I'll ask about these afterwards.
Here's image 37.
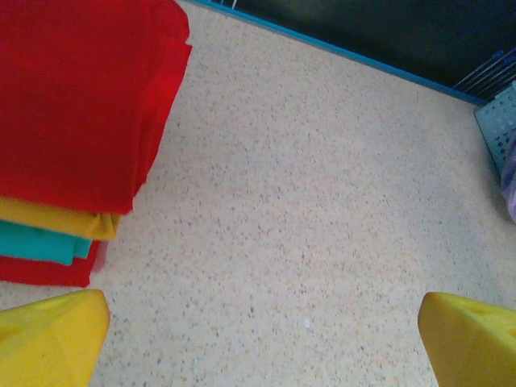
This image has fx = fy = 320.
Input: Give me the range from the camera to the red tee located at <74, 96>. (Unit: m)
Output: 0.188
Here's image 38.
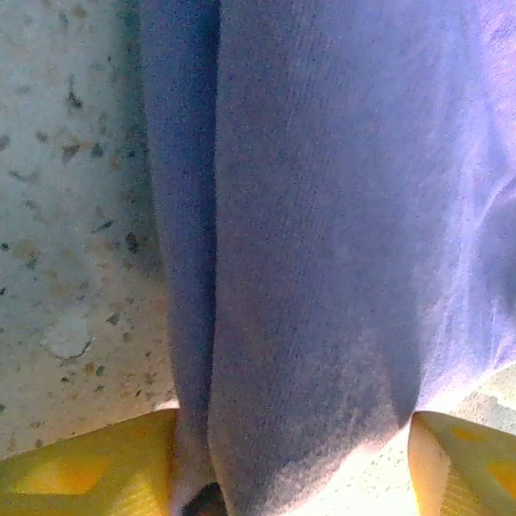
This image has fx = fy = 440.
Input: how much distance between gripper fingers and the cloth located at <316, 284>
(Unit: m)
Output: 0.035
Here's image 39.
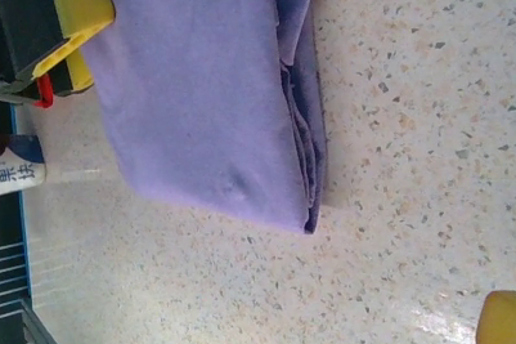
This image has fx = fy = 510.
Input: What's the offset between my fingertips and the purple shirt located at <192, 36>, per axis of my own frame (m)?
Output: 0.016 left; 0.001 up; 0.184 forward
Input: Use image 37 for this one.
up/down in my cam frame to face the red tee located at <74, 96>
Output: up
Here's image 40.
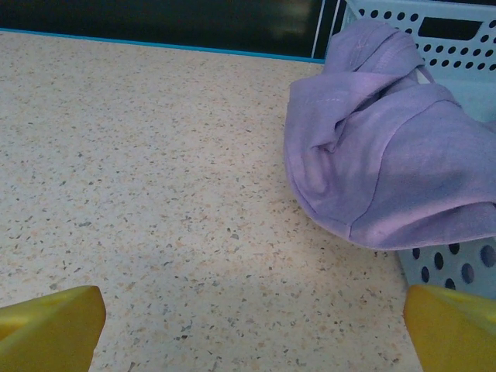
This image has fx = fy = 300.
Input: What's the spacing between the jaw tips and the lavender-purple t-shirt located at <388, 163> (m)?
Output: 0.103
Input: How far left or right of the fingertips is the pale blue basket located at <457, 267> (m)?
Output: 0.097 right
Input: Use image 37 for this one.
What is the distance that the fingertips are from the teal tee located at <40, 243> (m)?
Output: 0.188
